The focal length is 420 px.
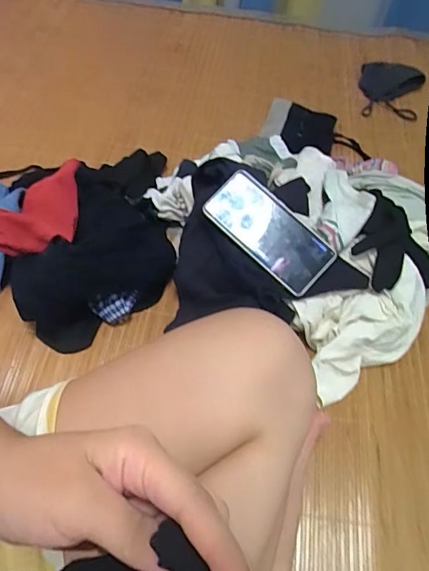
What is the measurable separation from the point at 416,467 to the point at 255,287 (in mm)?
262

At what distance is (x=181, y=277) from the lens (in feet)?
1.827

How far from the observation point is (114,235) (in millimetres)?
511

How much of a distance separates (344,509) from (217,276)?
0.950 ft

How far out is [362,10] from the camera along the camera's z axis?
4.538 feet

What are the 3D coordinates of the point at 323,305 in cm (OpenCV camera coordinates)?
(13.2, 2.4, 51.5)

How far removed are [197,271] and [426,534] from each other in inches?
14.63

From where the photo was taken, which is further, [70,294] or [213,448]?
[70,294]

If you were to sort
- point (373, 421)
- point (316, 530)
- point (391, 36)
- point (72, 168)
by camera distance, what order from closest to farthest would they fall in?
point (316, 530) < point (373, 421) < point (72, 168) < point (391, 36)

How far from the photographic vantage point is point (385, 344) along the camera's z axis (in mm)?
512

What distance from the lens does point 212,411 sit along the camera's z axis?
323 mm

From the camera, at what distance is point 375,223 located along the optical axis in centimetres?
52.8

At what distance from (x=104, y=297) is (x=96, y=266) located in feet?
0.168

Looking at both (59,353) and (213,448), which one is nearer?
(213,448)

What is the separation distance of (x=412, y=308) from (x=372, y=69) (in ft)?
2.033

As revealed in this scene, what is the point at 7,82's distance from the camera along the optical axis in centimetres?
79.4

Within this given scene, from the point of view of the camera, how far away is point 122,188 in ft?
1.909

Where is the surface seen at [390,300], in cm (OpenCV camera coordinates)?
(21.4, 1.8, 51.6)

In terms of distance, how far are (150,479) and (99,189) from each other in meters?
0.489

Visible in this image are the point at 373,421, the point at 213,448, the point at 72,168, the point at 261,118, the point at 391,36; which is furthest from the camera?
the point at 391,36

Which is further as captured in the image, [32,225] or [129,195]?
[129,195]

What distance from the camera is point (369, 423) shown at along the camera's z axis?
19.20 inches

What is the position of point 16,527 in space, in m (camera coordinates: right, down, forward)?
(-0.080, 0.098, 0.171)
